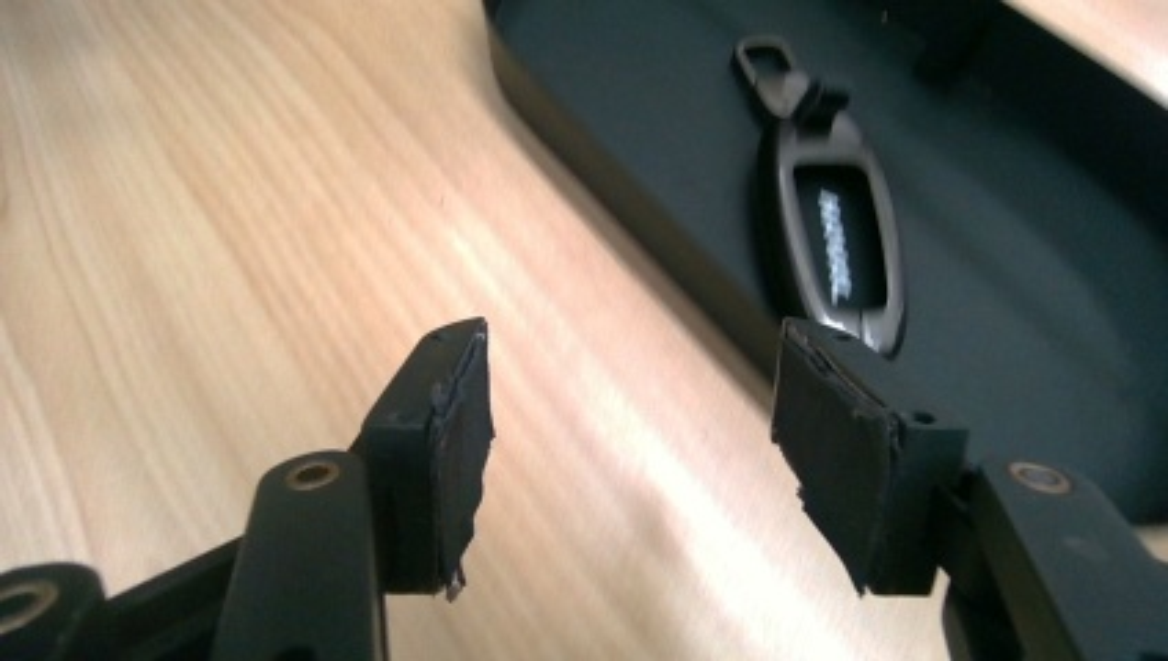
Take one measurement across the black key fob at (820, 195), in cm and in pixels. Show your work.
Physical size ≈ 4.0 cm
Edge pixels: (757, 203), (886, 187)
Apparent size = √((886 − 757)² + (203 − 187)²) = 130 px
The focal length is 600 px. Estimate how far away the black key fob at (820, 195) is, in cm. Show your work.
Depth = focal length × physical size / apparent size = 600 × 4.0 / 130 = 18.5 cm
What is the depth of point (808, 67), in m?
0.234
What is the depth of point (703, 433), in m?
0.174
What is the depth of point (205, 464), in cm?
16.9
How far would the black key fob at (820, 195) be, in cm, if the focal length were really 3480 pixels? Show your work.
Depth = focal length × physical size / apparent size = 3480 × 4.0 / 130 = 107.1 cm
